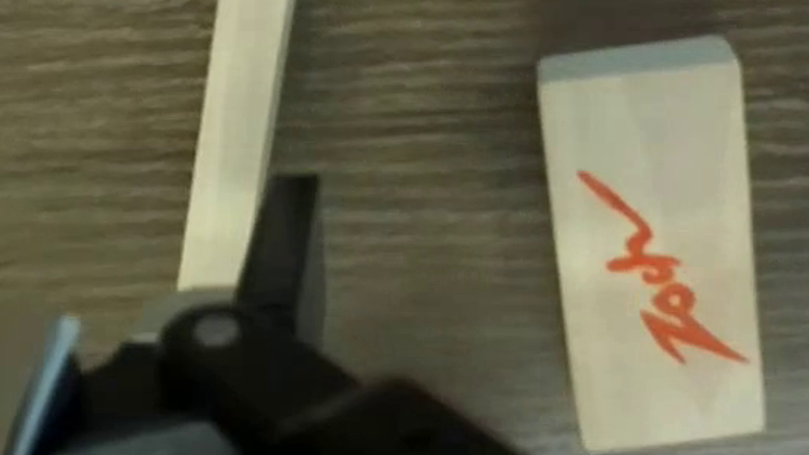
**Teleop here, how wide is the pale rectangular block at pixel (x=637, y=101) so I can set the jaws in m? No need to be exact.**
0.03 metres

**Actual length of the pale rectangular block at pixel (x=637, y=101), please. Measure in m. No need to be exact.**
0.06 metres

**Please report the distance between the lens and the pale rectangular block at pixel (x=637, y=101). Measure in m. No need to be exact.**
0.15 metres

